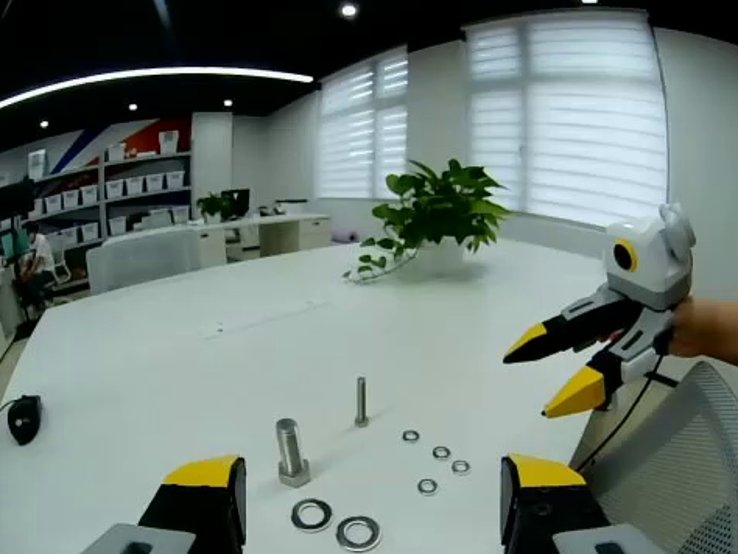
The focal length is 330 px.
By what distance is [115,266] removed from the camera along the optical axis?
896mm

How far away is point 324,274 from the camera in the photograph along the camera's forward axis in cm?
104.4

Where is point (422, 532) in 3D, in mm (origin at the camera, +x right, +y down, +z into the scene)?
(47, 212, 212)

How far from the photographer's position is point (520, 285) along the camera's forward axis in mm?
979

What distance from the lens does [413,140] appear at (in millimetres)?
3018

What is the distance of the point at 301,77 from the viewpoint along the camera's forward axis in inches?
156.28

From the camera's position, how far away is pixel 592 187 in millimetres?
1907

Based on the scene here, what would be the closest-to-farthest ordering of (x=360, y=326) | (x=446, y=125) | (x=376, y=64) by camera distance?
(x=360, y=326) < (x=446, y=125) < (x=376, y=64)

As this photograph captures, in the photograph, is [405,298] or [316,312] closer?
[316,312]

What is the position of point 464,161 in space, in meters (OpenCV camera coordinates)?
(0.818, -1.014, 2.641)

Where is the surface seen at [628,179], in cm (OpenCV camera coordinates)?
(178.7, -74.2, 169.7)

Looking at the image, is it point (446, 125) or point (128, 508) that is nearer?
point (128, 508)

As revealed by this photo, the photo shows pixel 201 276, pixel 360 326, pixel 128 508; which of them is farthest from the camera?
pixel 201 276

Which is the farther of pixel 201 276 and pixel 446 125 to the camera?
pixel 446 125

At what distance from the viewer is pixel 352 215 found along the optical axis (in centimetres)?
381.8

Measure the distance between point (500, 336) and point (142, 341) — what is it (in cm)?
72.0

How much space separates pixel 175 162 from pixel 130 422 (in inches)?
194.91

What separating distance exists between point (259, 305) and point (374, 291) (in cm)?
29.8

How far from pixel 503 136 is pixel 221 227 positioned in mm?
2493

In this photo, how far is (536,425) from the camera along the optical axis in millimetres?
344

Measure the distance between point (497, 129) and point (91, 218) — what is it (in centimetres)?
480.2

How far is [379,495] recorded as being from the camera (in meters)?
0.254

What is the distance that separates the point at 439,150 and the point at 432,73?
2.692 feet
